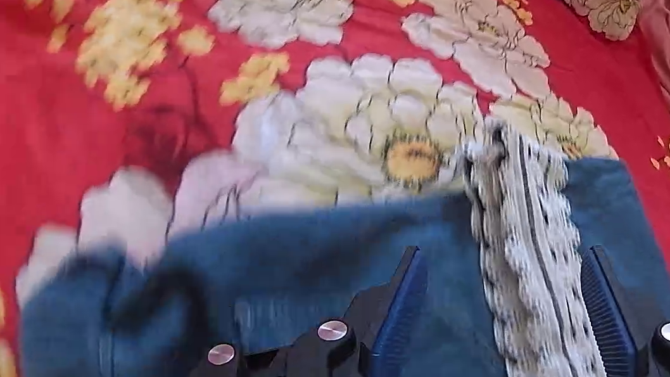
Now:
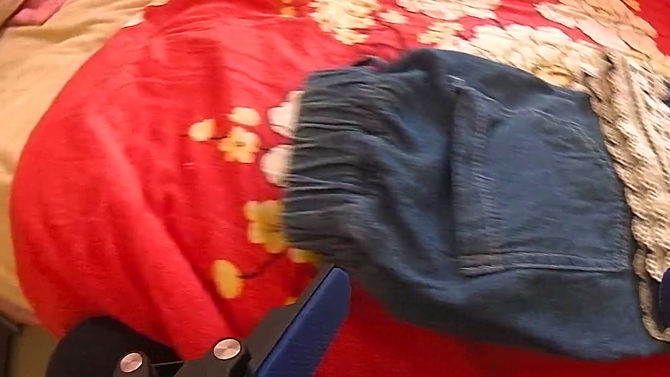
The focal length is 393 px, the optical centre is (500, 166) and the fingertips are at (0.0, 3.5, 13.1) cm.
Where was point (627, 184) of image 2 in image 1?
[511, 353]
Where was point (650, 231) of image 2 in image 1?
out of view
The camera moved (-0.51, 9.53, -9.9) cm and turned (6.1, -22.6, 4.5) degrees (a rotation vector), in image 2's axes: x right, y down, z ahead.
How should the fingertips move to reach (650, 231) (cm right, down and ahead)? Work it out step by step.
Same point in image 1: out of view, so can't triangulate
Depth by eye ≈ 20.3 cm
Right of the camera ≈ 8.2 cm
Down from the camera ≈ 3.6 cm
From the fingertips = (right, down, depth) - fingertips = (8.2, 3.6, 20.3) - (0.0, 3.5, 13.1) = (8.2, 0.1, 7.2) cm
Would closing now pinch that exact spot? no
